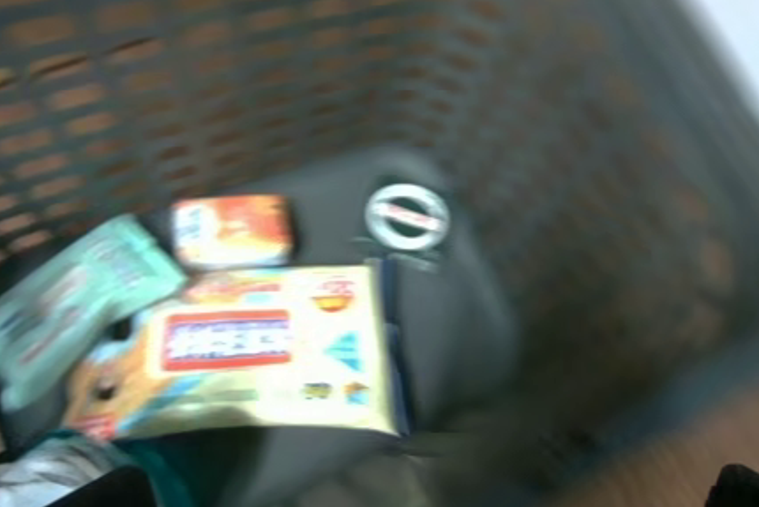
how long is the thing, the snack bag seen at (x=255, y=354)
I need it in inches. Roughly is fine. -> Around 8 inches long.
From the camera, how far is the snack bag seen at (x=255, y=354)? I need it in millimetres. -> Looks like 377 millimetres.
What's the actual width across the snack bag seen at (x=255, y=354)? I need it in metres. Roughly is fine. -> Around 0.11 metres across.
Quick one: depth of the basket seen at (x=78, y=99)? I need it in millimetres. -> The camera is 303 millimetres from the basket seen at (x=78, y=99).
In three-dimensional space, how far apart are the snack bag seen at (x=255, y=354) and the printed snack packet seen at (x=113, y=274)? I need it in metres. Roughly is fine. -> Looks like 0.10 metres.
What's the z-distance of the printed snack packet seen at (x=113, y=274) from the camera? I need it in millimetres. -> Roughly 366 millimetres.
